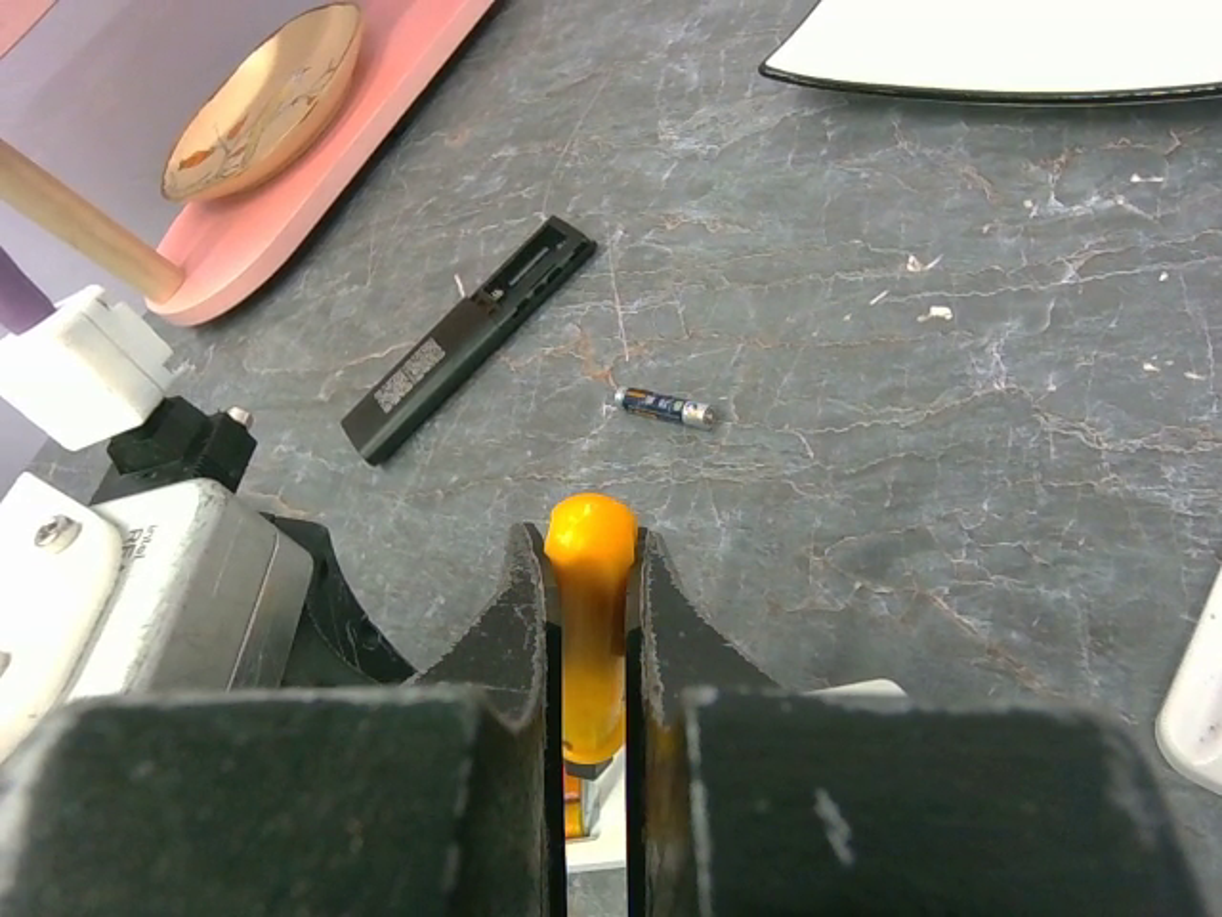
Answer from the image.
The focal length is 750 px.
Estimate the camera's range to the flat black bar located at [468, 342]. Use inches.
~13.9 inches
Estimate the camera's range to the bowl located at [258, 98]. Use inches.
~23.4 inches
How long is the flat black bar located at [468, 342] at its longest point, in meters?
~0.149 meters
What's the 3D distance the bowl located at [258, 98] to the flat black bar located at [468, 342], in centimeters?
~40.0 centimeters
